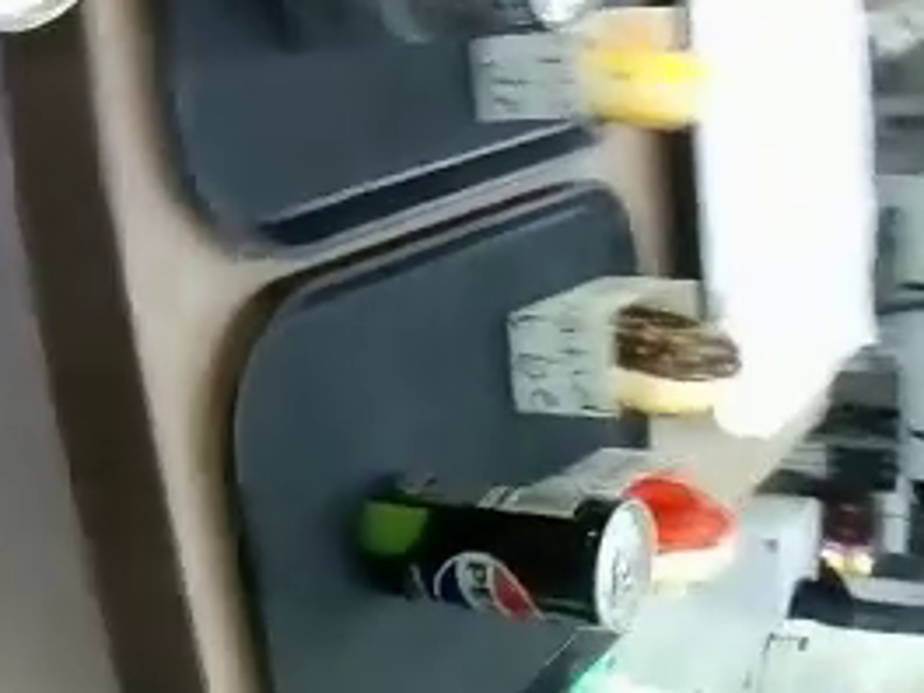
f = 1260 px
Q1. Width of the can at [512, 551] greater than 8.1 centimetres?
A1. No.

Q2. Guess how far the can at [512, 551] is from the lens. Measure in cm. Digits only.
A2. 49

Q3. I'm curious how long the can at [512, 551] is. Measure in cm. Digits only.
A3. 12

